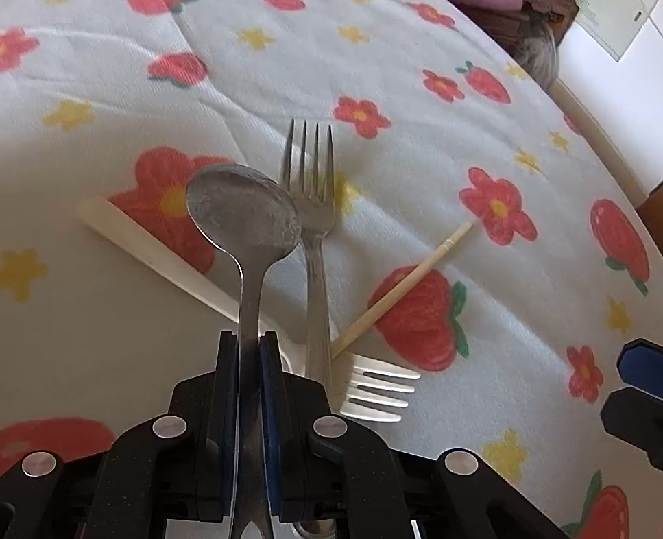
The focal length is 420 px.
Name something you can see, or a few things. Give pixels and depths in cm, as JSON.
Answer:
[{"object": "plastic fork", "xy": [377, 387], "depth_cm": 16.0}, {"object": "chopstick", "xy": [408, 281], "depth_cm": 19.1}, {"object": "tablecloth", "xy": [113, 48], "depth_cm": 20.8}, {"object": "spoon", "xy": [243, 219], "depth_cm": 15.0}]

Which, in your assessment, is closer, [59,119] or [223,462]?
[223,462]

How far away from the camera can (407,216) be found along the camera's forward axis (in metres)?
0.210

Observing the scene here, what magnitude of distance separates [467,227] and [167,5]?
0.255 meters

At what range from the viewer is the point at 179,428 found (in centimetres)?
7.6

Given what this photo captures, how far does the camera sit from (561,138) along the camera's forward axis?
31.8cm

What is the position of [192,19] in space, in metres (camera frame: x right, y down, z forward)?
(-0.090, -0.174, 0.244)

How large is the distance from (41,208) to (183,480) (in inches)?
5.58

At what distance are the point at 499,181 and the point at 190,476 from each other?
0.245 meters

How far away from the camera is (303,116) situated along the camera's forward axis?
22.2 centimetres

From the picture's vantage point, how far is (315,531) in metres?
0.112

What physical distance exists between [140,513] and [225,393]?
0.038 m

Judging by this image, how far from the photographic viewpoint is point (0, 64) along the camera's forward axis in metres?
0.176

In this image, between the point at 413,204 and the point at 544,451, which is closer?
the point at 544,451

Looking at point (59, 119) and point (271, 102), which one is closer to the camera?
point (59, 119)

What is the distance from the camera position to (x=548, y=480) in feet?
0.545

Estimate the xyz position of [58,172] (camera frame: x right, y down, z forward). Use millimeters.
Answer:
(-123, -44, 159)

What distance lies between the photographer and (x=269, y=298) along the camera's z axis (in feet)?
0.542
